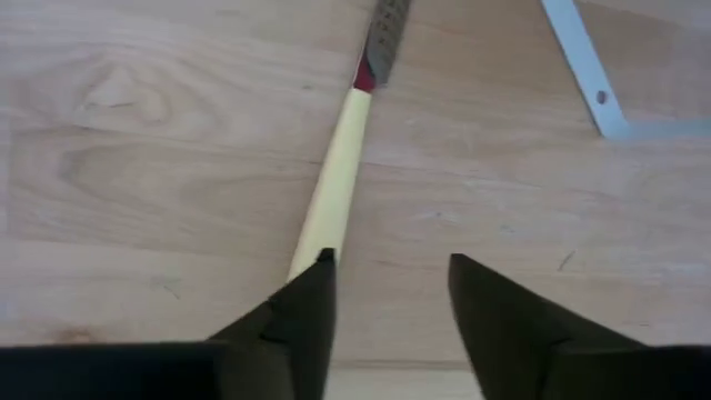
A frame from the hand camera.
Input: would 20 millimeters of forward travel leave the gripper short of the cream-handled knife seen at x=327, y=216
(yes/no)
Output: Yes.
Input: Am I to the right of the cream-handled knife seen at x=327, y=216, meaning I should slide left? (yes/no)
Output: Yes.
